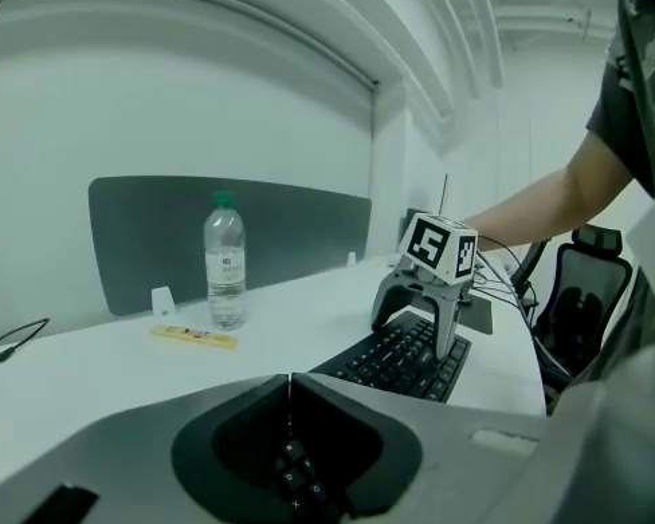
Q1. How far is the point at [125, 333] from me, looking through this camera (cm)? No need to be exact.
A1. 22

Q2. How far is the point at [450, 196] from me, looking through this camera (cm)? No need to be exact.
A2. 166

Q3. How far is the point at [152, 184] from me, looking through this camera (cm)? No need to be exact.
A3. 24

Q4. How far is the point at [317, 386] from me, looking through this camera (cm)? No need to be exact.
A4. 8

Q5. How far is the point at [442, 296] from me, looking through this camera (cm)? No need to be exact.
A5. 26

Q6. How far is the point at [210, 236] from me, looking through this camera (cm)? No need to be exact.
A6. 26

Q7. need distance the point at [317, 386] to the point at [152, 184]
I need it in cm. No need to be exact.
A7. 37

